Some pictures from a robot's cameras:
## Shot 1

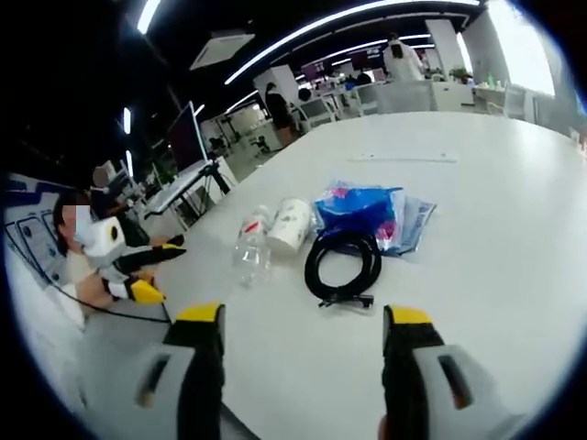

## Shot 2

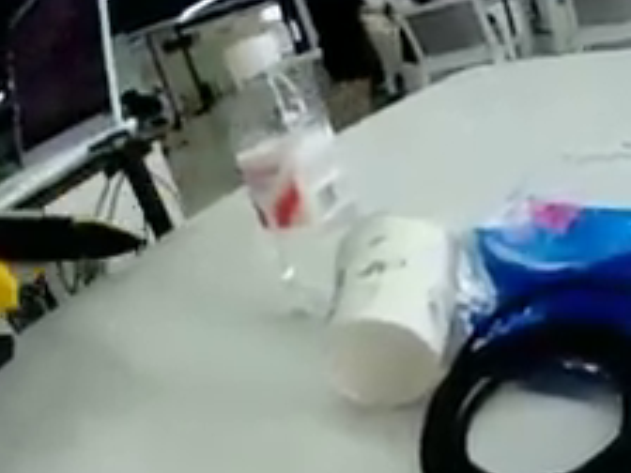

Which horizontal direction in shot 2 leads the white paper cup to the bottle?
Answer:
Left
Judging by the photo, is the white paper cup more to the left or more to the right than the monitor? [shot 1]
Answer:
Right
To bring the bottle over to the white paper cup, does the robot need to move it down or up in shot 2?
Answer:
Down
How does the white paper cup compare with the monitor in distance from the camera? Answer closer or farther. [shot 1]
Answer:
Closer
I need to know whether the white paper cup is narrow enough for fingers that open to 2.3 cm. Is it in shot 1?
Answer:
No
